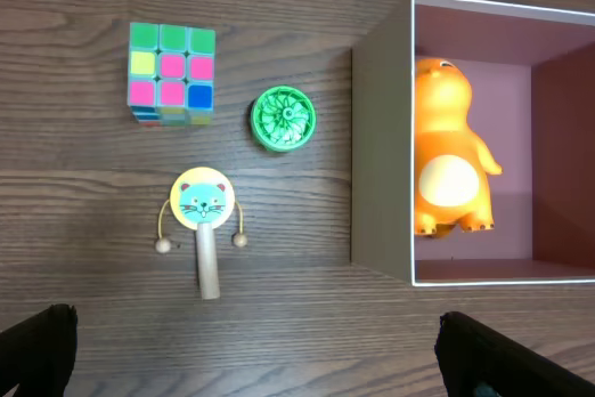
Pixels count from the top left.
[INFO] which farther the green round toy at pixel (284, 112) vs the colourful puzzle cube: The green round toy.
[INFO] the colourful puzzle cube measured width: 5.5 cm.
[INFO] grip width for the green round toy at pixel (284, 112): 5.3 cm.
